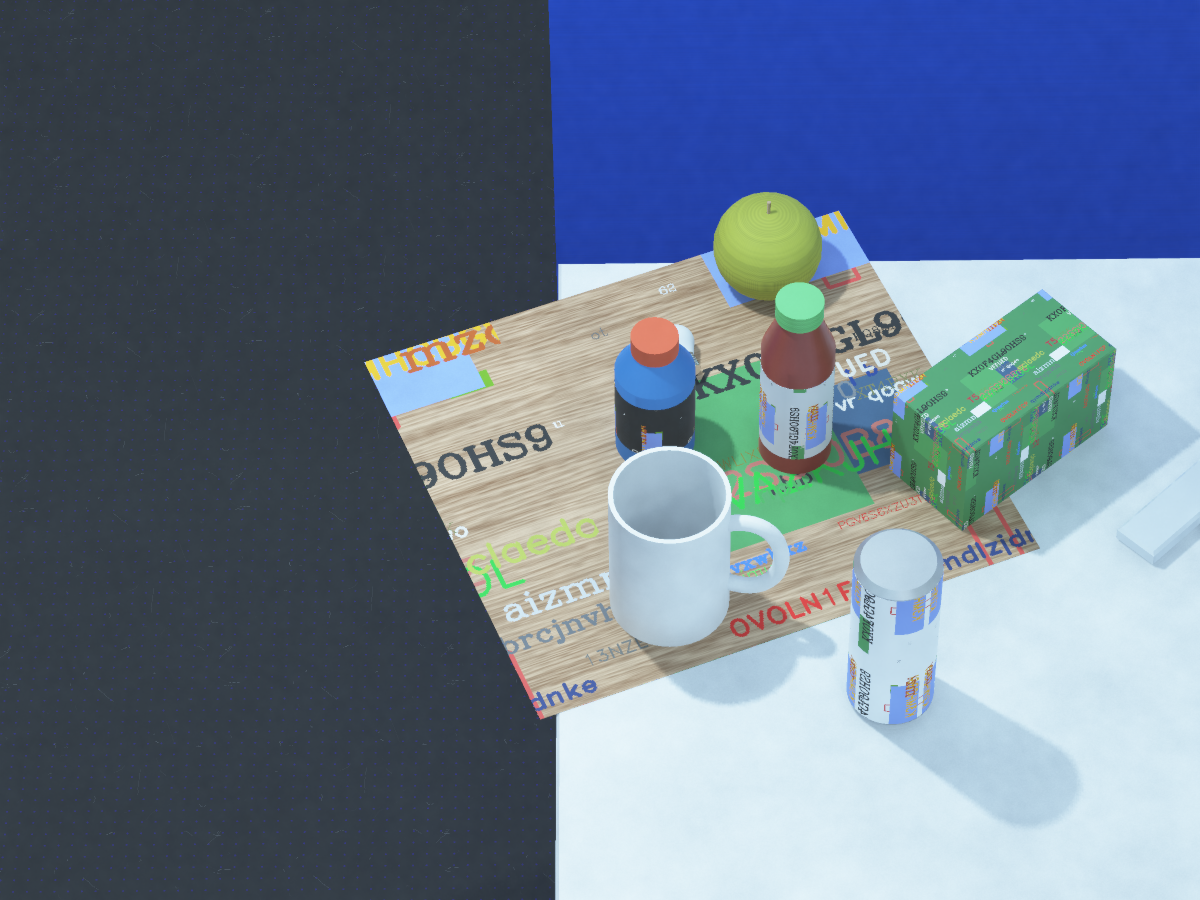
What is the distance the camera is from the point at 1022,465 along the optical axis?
9.127 ft

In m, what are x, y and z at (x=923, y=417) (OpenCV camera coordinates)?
(0.199, -0.020, 2.740)

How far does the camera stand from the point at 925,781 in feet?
8.739

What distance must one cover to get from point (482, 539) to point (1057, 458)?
367 millimetres

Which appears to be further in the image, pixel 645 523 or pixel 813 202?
pixel 813 202

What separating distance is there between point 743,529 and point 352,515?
0.985 meters

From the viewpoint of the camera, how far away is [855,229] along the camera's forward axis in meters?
3.383

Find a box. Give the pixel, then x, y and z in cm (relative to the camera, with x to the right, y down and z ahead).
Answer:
(1001, 409), at (24.8, -2.5, 274.2)

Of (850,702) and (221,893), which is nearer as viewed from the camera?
(850,702)

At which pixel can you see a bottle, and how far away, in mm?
[654,390], 2755 mm

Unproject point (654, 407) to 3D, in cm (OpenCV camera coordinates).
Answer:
(3.4, -2.6, 276.3)

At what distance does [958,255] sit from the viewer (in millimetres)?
3406

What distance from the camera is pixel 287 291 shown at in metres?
3.767

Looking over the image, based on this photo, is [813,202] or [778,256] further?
[813,202]

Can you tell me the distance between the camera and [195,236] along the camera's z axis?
380.7 centimetres

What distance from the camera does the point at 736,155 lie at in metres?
3.317

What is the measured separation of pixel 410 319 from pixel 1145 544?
112.0 centimetres

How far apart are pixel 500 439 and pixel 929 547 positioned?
347 millimetres

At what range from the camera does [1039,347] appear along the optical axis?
2.773m
